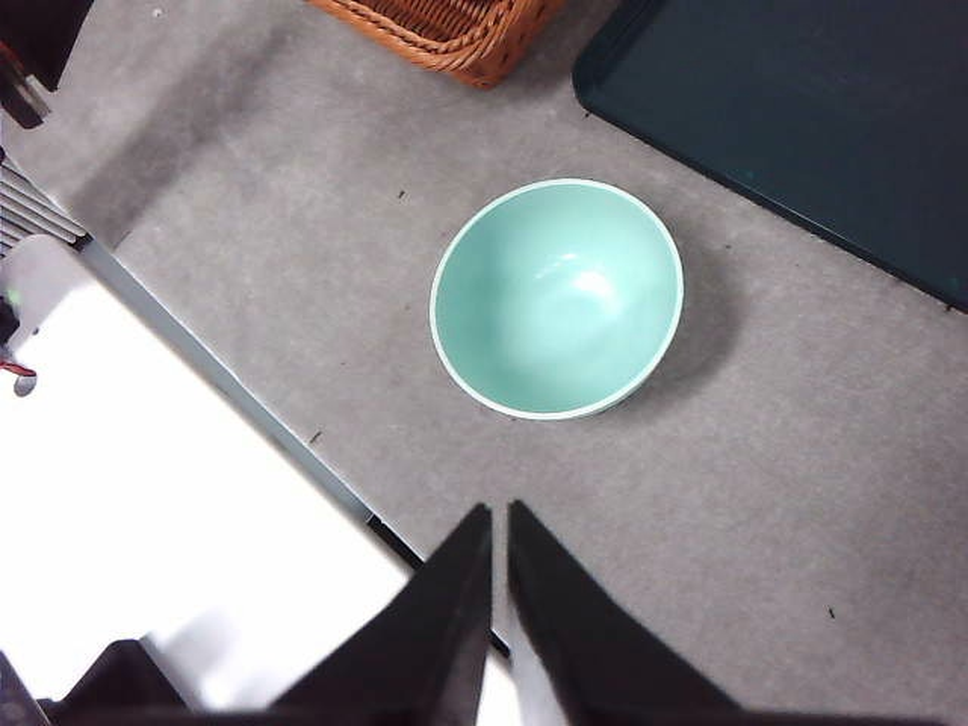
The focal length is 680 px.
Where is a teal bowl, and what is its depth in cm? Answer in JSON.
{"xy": [558, 297], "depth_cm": 37.0}
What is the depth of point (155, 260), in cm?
47.0
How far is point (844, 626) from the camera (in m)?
0.292
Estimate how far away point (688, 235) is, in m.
0.366
